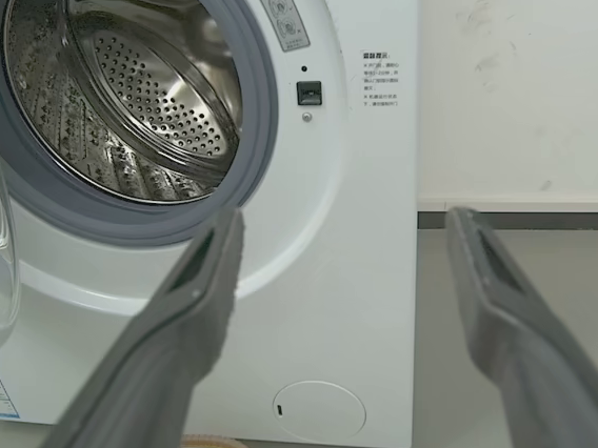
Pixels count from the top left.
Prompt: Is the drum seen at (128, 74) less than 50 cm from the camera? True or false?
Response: False.

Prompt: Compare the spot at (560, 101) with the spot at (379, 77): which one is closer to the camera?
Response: spot at (379, 77)

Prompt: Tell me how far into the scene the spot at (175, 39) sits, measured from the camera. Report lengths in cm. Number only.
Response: 83.9

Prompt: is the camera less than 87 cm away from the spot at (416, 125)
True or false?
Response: True.

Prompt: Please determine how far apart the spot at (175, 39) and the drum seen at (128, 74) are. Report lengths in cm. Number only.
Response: 10.4

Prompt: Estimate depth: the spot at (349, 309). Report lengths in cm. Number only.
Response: 55.6

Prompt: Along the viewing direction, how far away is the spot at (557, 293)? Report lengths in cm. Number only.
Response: 92.2

